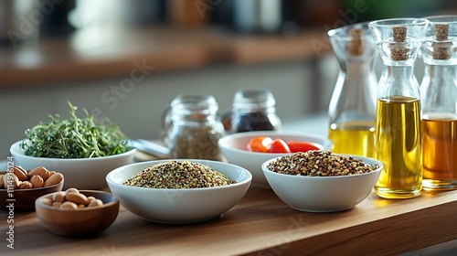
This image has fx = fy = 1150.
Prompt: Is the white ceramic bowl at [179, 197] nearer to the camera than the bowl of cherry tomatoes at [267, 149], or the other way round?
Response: the white ceramic bowl

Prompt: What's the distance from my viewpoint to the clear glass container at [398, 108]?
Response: 4.0 feet

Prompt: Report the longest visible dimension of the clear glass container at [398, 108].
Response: 0.6 feet

